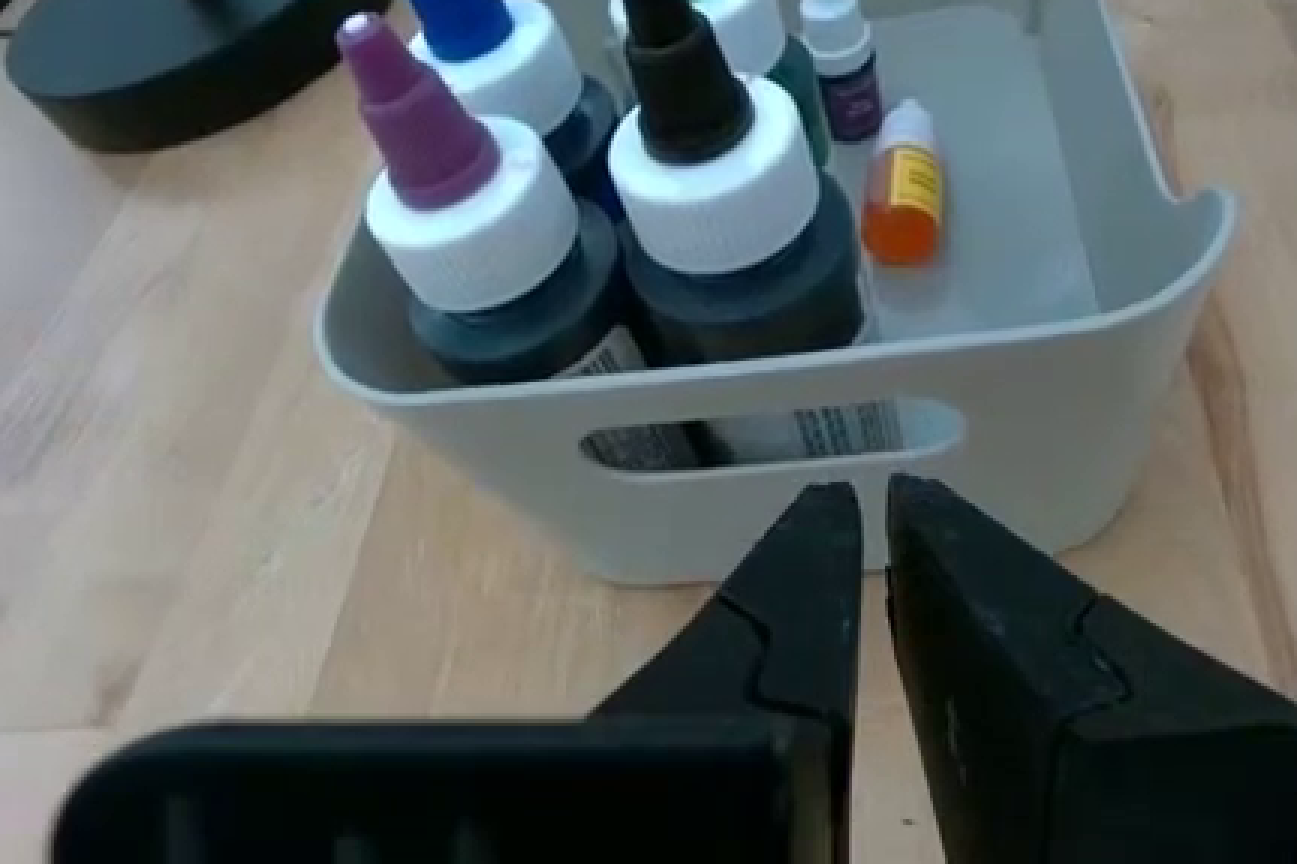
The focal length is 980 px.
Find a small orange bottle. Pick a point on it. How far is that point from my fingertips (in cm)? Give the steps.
Where the fingertips would meet: at (862, 504), depth ≈ 11.0 cm
Small orange bottle: at (901, 215), depth ≈ 23.1 cm
Ahead = object depth - fingertip depth = 23.1 - 11.0 = 12.1 cm
Right of the fingertips ≈ 2.0 cm
Down from the fingertips ≈ -4.7 cm
Total distance = √(ahead² + right² + down²) = √(12.1² + 2.0² + (-4.7)²) = 13.1 cm
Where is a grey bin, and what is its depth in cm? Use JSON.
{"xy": [1096, 227], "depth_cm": 21.9}
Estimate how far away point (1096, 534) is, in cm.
18.9
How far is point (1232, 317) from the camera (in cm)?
21.3
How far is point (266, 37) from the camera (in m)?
0.345
